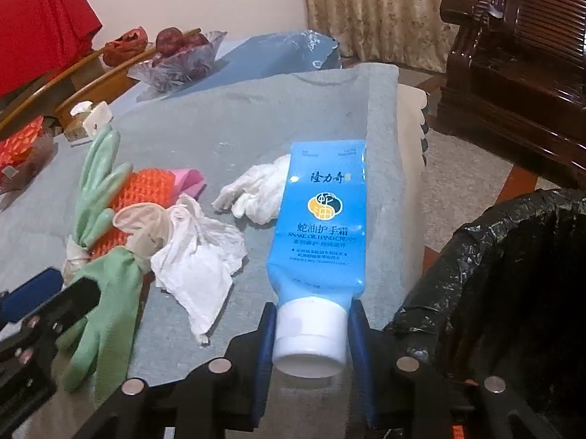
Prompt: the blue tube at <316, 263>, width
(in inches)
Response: 1.8 inches

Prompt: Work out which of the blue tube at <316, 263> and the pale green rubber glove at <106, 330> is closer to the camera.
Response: the blue tube

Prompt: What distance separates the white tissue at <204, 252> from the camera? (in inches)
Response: 7.5 inches

